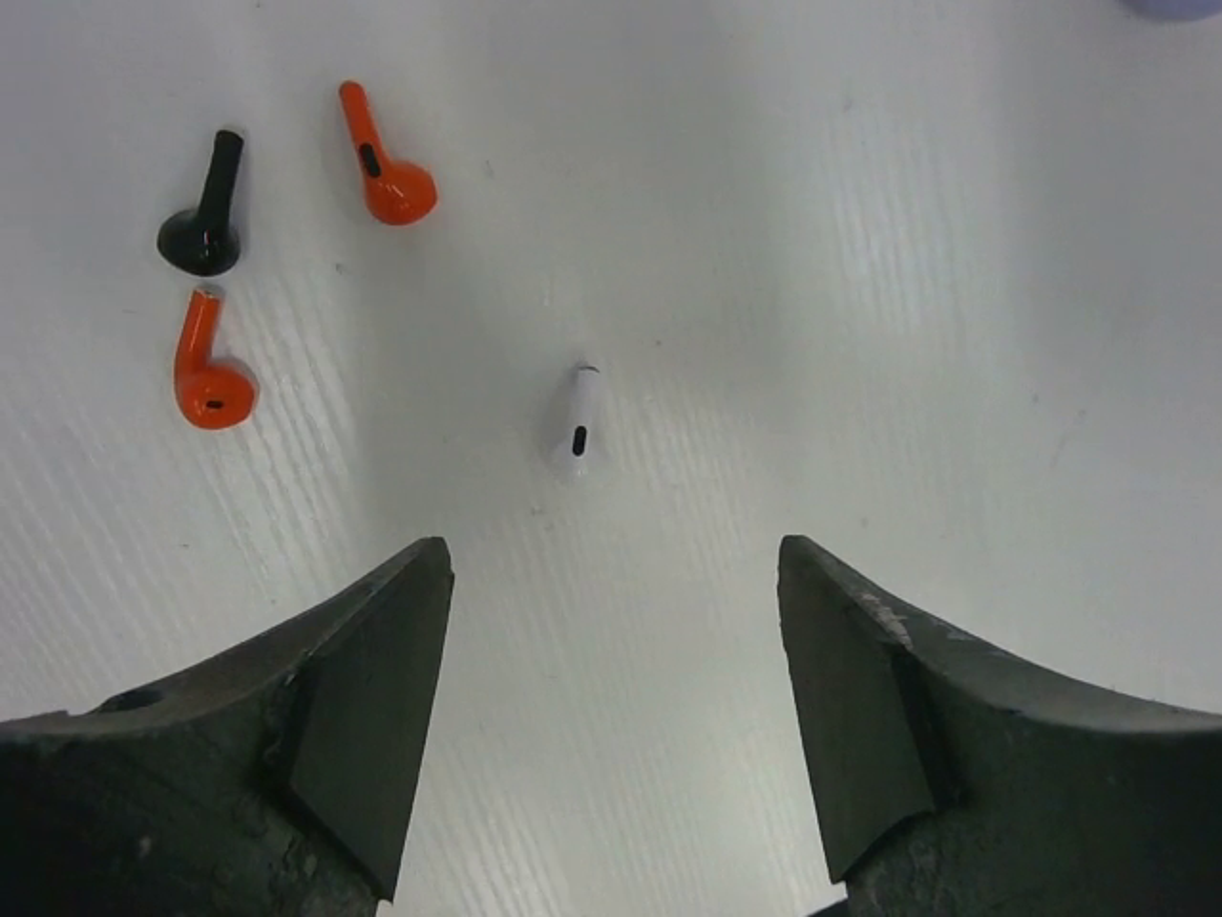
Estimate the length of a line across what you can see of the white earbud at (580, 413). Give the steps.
True size: about 3.1 cm
Edge pixels: (567, 475), (591, 367)
Apparent size = sqrt((591 - 567)^2 + (475 - 367)^2) = 111 px
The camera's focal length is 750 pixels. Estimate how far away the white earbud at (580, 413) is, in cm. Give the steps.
Depth = focal length * true size / apparent size = 750 * 3.1 / 111 = 20.9 cm
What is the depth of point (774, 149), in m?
0.20
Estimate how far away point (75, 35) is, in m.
0.16
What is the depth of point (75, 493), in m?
0.18
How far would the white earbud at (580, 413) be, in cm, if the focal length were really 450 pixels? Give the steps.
Depth = focal length * true size / apparent size = 450 * 3.1 / 111 = 12.6 cm
